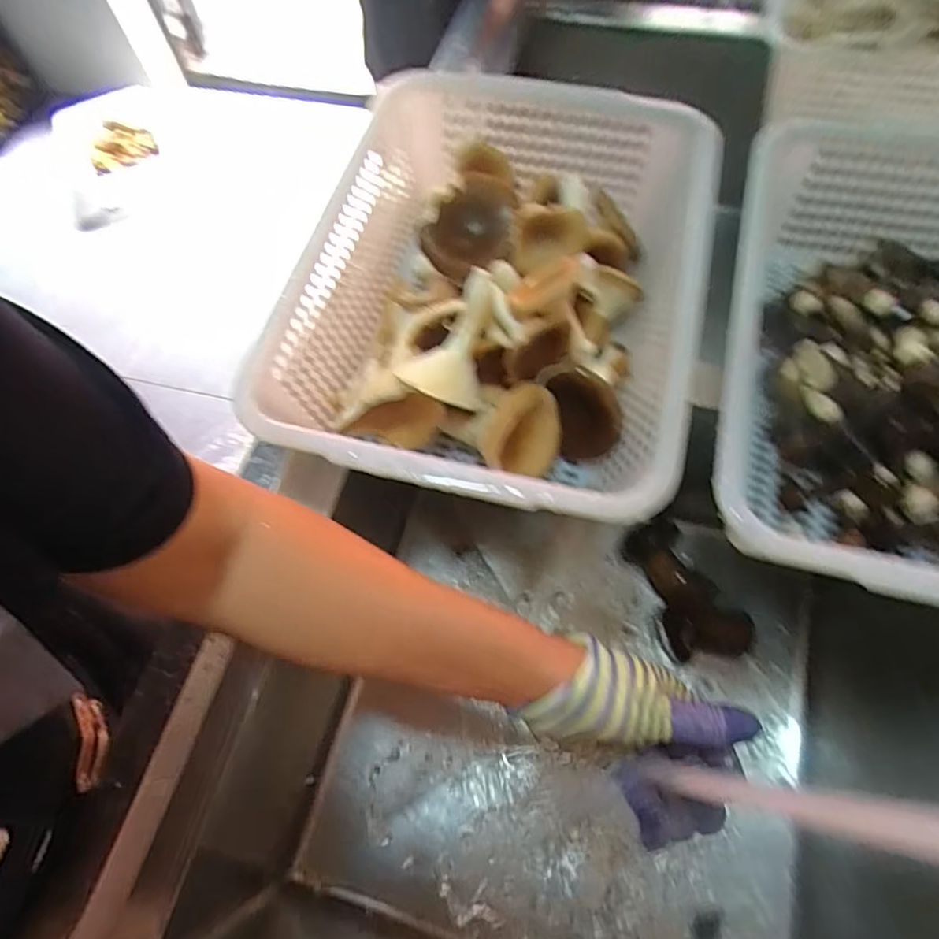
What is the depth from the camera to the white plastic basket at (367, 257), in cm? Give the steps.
Edge pixels: (238, 370), (688, 437)
Real size across the view ≈ 38.9 cm
Apparent size = √((688 − 238)² + (437 − 370)²) = 455 px
Focal length ≈ 570 px
Distance = focal length × real size / apparent size = 570 × 38.9 / 455 = 48.7 cm
